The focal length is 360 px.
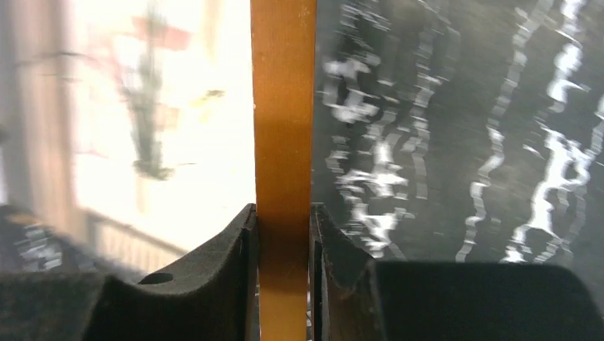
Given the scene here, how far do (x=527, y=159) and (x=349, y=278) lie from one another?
0.19 m

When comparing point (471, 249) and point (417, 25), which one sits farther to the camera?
point (471, 249)

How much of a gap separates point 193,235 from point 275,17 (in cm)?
24.8

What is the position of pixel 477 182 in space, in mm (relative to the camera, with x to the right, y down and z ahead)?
(111, 8, 226)

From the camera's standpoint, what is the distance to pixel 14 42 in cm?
30.1

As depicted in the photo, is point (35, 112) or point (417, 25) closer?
point (417, 25)

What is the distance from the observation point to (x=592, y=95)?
0.19 m

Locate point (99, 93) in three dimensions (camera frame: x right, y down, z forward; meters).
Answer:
(-0.165, -0.063, 0.291)

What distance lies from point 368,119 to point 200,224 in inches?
6.57

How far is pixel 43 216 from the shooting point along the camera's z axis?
373 mm

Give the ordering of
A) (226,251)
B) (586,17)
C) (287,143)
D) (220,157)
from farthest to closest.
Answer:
(220,157) > (586,17) > (287,143) > (226,251)

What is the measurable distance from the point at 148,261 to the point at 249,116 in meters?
0.19

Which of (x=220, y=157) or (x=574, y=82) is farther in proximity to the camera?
(x=220, y=157)

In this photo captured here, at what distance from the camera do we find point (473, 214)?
0.23 meters

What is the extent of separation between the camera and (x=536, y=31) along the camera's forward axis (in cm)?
18.9

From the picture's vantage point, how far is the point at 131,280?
360 mm

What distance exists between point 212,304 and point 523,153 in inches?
8.31

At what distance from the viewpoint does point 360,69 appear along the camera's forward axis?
0.735 ft

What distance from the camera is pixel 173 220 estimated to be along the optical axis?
31.3cm

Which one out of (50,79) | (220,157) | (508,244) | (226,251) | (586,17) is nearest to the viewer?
(226,251)

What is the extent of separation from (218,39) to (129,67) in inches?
3.23

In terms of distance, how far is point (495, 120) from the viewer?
8.29 inches

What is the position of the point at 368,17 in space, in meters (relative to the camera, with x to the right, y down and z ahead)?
(0.039, -0.090, 0.212)
